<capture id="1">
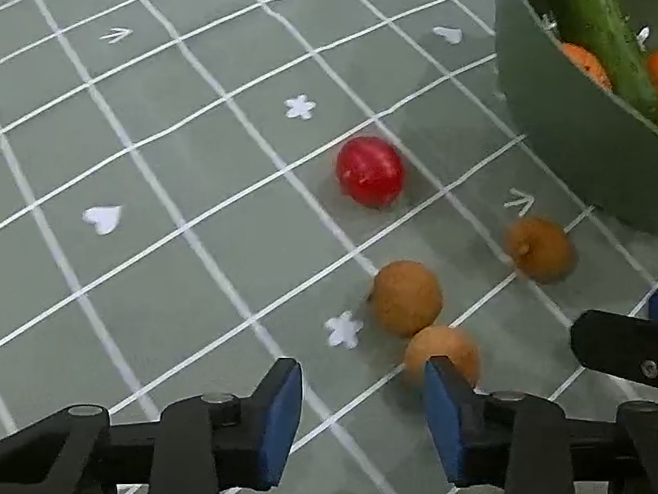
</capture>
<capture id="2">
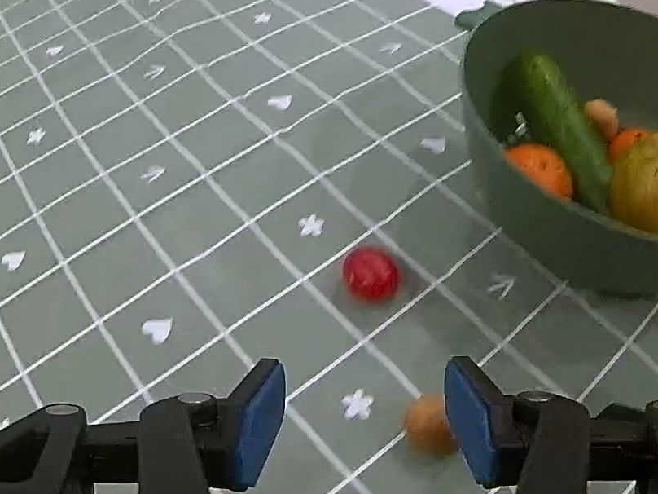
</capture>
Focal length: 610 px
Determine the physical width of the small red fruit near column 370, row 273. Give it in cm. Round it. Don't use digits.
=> three centimetres
